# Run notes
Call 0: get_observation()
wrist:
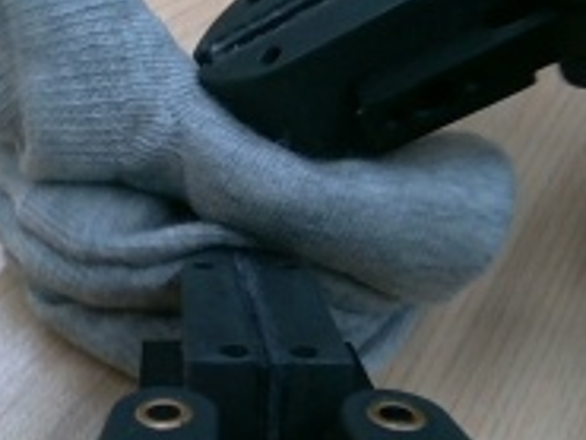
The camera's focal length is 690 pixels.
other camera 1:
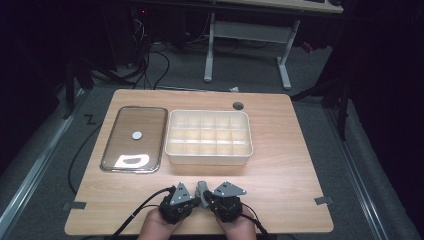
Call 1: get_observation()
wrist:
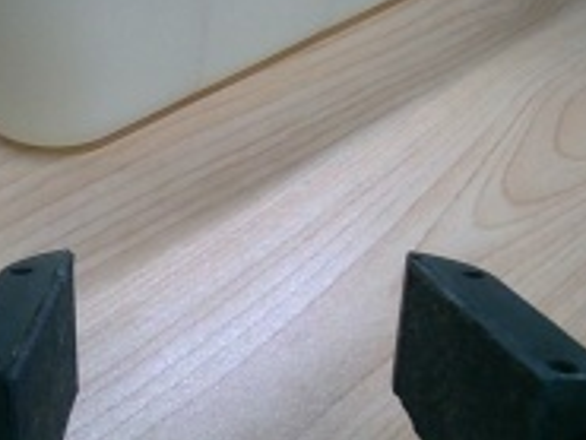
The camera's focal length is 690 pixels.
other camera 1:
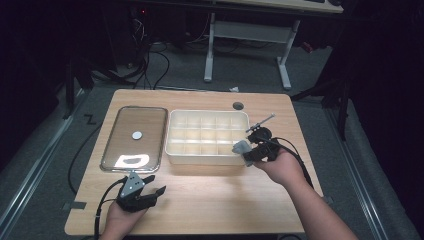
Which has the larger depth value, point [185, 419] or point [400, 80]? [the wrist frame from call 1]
Point [400, 80]

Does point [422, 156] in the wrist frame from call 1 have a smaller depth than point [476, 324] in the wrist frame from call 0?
No

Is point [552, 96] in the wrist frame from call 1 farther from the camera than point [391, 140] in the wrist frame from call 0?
Yes

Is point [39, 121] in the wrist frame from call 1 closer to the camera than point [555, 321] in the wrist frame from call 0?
No

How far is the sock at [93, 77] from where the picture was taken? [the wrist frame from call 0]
82 millimeters

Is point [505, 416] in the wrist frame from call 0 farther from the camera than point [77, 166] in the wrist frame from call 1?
No

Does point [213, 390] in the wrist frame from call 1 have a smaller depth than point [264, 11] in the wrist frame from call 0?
No

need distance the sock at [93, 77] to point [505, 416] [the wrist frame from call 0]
93 millimeters

